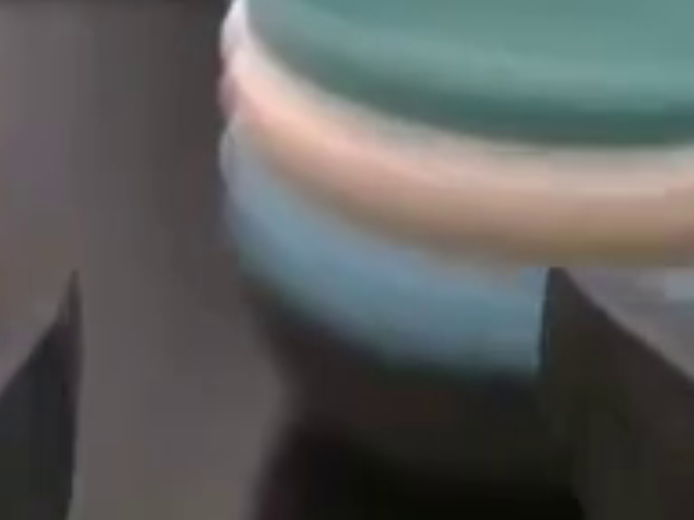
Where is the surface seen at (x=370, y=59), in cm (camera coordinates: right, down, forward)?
(0.5, -4.3, 24.8)

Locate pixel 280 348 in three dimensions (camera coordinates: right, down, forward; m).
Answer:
(-0.018, 0.023, 0.311)

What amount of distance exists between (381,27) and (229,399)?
0.407ft

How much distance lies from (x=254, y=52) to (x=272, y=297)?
6.4 cm

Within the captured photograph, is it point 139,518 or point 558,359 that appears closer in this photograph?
point 558,359

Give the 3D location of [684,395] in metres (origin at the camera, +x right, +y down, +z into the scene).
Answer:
(0.023, 0.009, 0.085)

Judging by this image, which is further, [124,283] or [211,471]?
[124,283]

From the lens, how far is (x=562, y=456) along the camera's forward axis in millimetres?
303

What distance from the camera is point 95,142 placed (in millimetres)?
519

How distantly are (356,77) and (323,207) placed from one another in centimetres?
3.5

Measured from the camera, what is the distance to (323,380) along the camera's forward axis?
12.00 inches

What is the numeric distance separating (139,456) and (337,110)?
13.7 cm

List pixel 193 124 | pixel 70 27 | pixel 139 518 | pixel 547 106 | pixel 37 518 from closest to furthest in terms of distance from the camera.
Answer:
pixel 37 518 → pixel 547 106 → pixel 139 518 → pixel 193 124 → pixel 70 27

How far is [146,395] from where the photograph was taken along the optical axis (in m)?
0.37

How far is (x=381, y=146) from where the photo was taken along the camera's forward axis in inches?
10.16

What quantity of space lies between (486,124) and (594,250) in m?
0.04

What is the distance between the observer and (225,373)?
0.38 metres

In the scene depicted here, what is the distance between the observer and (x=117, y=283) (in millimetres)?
422

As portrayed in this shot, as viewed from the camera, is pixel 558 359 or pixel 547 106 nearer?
pixel 558 359

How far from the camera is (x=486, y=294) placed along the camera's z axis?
26.9 cm

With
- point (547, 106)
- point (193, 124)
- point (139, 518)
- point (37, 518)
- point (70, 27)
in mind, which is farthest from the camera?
point (70, 27)

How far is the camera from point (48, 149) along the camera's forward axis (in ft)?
1.68

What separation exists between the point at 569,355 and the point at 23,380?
0.156ft
